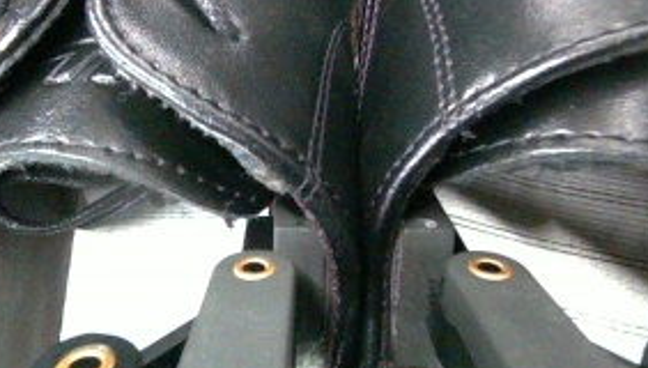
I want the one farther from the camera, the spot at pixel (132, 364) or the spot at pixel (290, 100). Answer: the spot at pixel (290, 100)
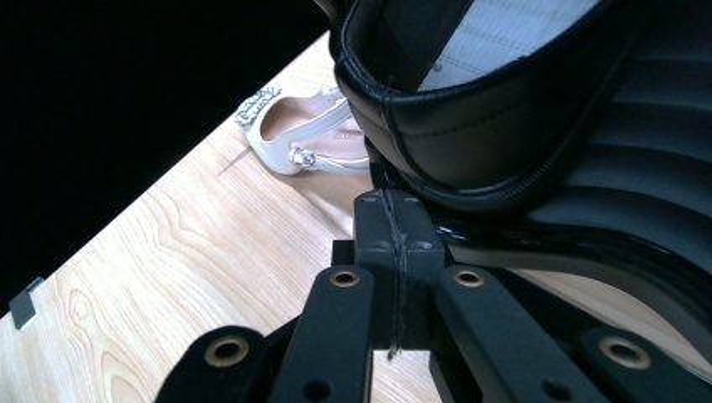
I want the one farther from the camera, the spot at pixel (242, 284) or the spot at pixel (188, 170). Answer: the spot at pixel (188, 170)
